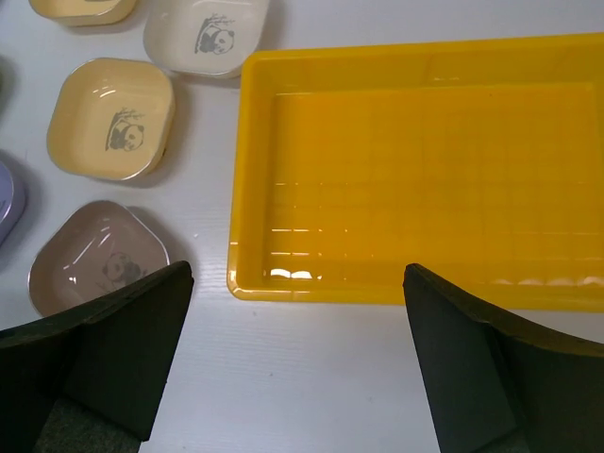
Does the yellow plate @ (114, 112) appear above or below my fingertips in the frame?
above

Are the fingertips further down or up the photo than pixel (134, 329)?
up

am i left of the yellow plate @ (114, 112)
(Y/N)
N

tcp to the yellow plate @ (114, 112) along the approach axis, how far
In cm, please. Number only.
31.3

